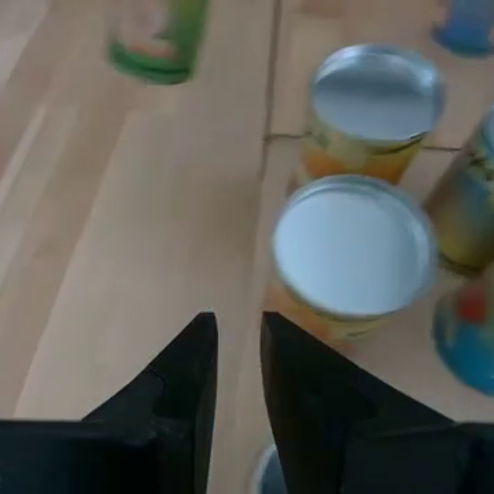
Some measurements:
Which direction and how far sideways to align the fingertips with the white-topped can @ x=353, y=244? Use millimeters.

right by 58 millimeters

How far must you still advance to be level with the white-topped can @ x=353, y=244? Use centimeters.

about 8.5 centimeters

